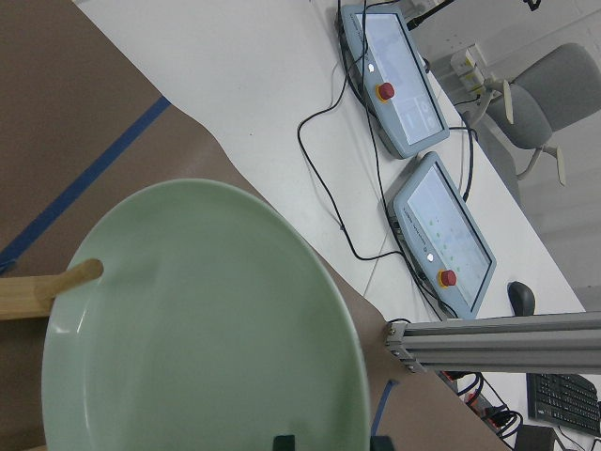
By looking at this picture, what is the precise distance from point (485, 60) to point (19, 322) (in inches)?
93.77

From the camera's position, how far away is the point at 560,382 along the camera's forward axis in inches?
42.97

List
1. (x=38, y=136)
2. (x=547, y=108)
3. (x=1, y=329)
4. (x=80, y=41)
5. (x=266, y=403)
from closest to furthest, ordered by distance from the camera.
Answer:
(x=266, y=403), (x=1, y=329), (x=38, y=136), (x=80, y=41), (x=547, y=108)

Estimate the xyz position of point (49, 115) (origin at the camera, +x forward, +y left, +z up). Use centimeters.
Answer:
(33.1, 19.1, 8.5)

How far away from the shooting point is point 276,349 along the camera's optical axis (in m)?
0.188

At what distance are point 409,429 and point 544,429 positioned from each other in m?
0.548

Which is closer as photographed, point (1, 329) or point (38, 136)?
point (1, 329)

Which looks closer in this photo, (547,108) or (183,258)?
(183,258)

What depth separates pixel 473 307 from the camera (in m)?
0.845

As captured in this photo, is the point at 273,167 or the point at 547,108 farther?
the point at 547,108

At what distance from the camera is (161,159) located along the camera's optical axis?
0.385 meters

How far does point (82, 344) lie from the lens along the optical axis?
0.772 ft

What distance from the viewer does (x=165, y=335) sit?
0.730ft

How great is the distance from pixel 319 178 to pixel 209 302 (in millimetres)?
487

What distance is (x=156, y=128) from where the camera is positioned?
0.389m

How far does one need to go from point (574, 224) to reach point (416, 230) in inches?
77.29

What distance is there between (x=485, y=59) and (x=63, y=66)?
2.269 meters

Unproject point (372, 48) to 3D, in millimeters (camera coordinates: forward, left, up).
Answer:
(811, -134, 333)

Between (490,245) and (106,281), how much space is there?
964 mm

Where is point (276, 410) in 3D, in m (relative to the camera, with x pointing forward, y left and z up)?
(0.185, 0.010, -0.077)

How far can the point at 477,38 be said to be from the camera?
2139 millimetres

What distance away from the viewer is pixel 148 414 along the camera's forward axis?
222mm

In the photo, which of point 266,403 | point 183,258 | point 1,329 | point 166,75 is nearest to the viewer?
point 266,403
